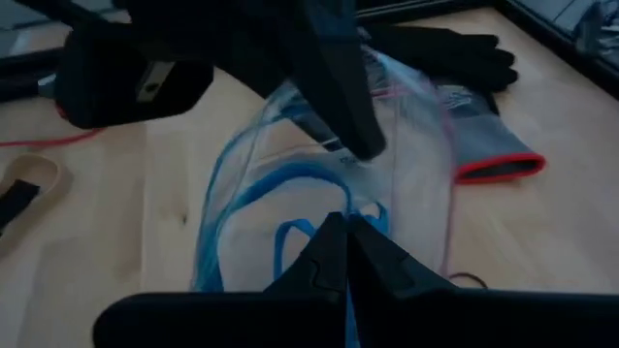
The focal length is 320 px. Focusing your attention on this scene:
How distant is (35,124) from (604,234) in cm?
58.6

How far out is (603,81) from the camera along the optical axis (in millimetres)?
361

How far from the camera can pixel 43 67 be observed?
16.40 inches

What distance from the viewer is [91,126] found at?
0.424 feet

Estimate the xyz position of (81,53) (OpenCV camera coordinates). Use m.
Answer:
(-0.083, -0.044, 0.115)

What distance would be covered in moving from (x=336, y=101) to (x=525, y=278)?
239 millimetres

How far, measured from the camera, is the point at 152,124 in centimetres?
36.0

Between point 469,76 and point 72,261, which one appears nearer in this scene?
point 72,261

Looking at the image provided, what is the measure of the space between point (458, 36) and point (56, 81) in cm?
39.8

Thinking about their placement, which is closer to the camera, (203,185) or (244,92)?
(203,185)

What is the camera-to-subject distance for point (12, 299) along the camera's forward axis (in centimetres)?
24.7

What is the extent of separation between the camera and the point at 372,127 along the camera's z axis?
0.306 feet

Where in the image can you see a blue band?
(279,254)

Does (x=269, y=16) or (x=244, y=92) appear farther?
(x=244, y=92)

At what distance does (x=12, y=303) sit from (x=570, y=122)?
54.2 cm

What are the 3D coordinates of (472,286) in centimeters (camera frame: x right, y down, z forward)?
(12.3, 8.5, 23.5)

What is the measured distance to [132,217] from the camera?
287 mm

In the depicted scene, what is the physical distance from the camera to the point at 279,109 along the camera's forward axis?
0.319 feet
